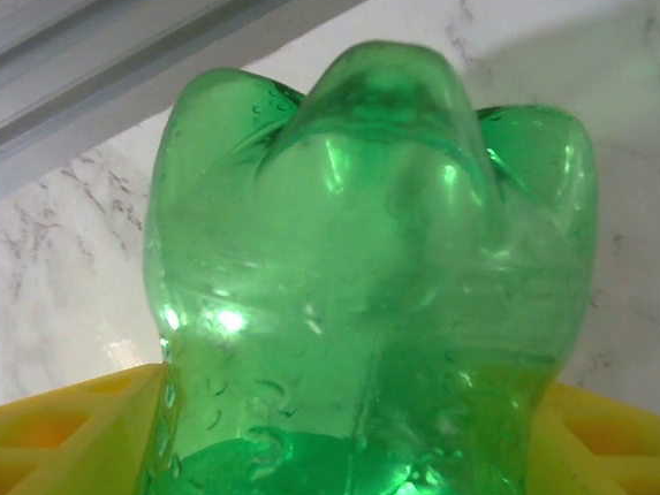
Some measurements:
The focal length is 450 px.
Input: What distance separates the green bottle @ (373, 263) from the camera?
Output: 7.1 cm
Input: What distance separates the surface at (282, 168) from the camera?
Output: 7.5 cm
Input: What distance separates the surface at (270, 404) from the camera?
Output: 6.5 cm
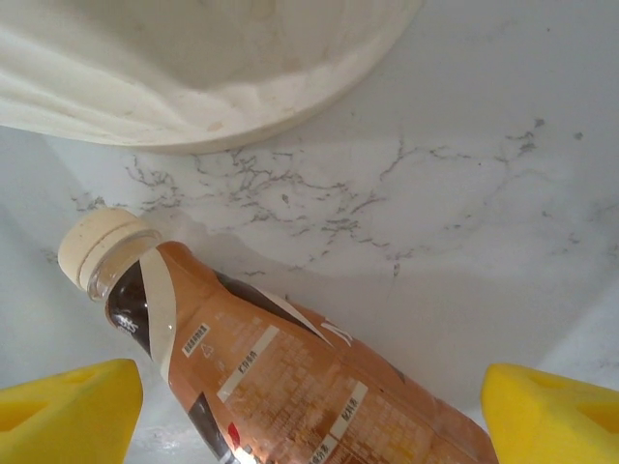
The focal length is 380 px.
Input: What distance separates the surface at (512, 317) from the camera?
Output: 15.2 cm
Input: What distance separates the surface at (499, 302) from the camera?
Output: 15.2 cm
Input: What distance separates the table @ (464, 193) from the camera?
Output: 15.1 cm
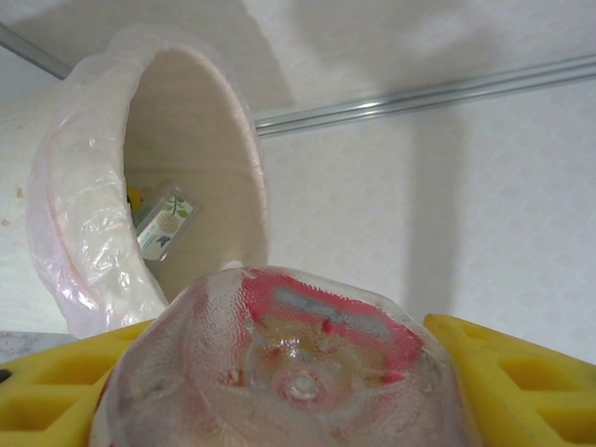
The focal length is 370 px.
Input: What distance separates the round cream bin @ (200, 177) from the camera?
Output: 46.6 cm
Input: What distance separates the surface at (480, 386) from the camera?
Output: 6.2 cm
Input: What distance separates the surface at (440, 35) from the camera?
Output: 56.3 cm
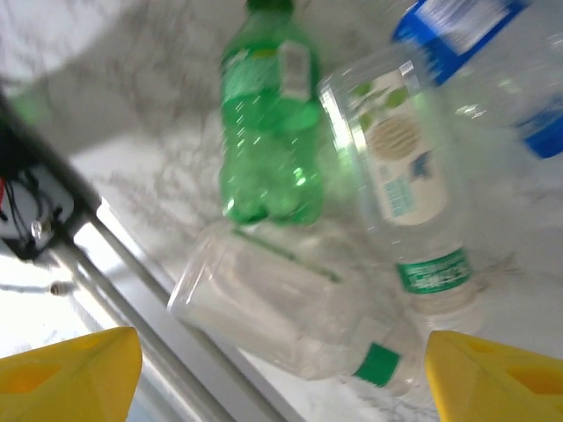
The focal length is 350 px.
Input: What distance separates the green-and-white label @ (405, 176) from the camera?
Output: 17.5 cm
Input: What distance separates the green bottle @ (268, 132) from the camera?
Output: 19.3 cm
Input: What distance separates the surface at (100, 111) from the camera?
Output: 26.8 cm
